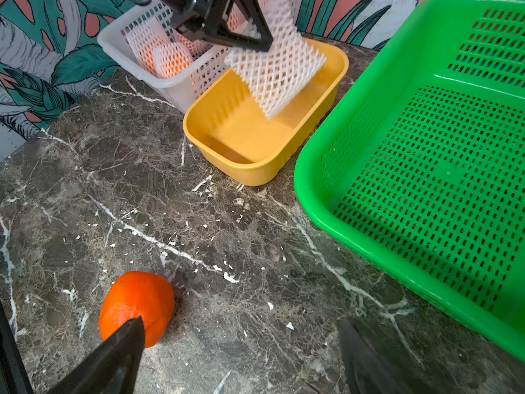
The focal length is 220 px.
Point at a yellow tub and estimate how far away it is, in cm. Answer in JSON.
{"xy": [248, 145], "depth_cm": 36.3}
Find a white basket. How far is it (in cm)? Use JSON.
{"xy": [182, 88], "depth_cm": 33.2}
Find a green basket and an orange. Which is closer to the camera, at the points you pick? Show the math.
Green basket: pixel (427, 177), depth ≈ 28.5 cm
Orange: pixel (141, 293), depth ≈ 22.6 cm
Comparison: 22.6 < 28.5
Answer: orange
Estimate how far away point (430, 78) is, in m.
0.342
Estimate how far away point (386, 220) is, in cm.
27.1
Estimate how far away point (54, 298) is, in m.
0.314
